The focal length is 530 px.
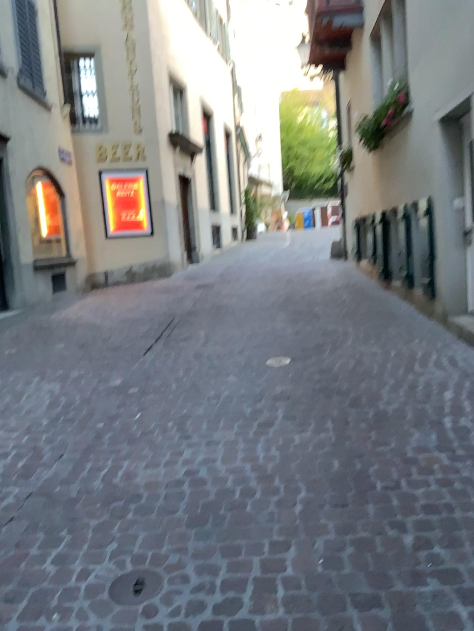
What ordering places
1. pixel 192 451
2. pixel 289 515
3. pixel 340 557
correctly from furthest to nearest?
pixel 192 451, pixel 289 515, pixel 340 557

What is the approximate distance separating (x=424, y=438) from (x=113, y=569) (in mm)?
1700

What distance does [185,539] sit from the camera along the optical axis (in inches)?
85.3

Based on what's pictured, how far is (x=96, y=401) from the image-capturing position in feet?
12.2

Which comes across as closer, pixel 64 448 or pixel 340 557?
pixel 340 557

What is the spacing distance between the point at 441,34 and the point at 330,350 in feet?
9.24

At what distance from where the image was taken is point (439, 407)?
3.19 meters

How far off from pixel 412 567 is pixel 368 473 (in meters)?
0.65

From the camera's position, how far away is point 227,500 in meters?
2.43

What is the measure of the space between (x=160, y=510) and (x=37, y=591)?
2.06 feet

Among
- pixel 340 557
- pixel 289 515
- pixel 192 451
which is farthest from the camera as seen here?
pixel 192 451

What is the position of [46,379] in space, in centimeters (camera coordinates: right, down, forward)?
(-146, 55, 410)

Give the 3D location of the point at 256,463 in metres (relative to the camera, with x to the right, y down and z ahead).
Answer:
(0.11, 0.80, 2.74)

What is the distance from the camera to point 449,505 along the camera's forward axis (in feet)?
7.34

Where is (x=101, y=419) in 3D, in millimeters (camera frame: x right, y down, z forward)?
(-878, 721, 3449)

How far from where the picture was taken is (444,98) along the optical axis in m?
4.55

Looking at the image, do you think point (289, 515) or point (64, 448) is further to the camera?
point (64, 448)

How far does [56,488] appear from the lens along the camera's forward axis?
2656 millimetres

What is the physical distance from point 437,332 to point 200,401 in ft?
7.32

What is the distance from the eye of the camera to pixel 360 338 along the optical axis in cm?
466

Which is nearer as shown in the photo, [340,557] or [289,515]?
[340,557]

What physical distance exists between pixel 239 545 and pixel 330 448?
893 millimetres

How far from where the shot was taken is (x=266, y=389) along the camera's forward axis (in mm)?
3830
